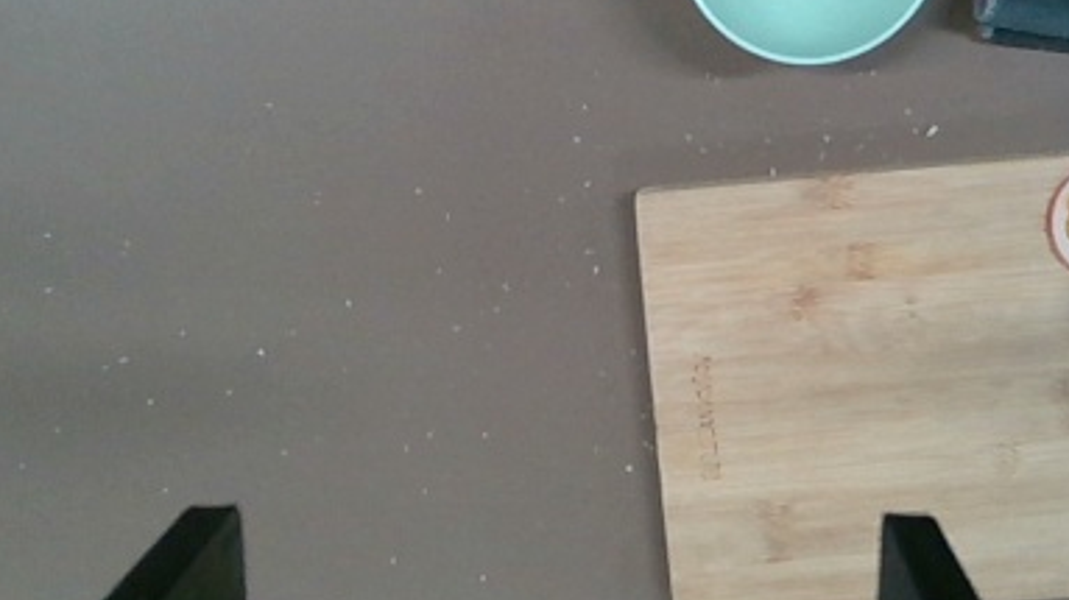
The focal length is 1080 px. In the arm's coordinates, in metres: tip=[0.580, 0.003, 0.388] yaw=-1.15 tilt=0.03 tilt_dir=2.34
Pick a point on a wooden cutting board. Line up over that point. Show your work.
Wooden cutting board: at (875, 344)
Where the gripper would land: (636, 167)
Gap right in the picture ≈ 0.120 m
Gap up in the picture ≈ -0.090 m
Picture right, in the arm's axes = (cos(yaw), sin(yaw)) = (cos(-1.15), sin(-1.15)) = (0.408, -0.913)
Picture up, in the arm's axes = (-sin(yaw), cos(yaw)) = (0.913, 0.408)
Move = gap right * picture right + gap up * picture up = 0.120 * (0.408, -0.913) + (-0.090) * (0.913, 0.408) = (-0.033, -0.146) m
New position = tip + move = (0.580, 0.003) + (-0.033, -0.146) = (0.547, -0.143) m
Distance to move = sqrt((-0.033)^2 + (-0.146)^2) = 0.150 m
Lined up before the move (within 0.02 m)? 0.150 >= 0.02, so no
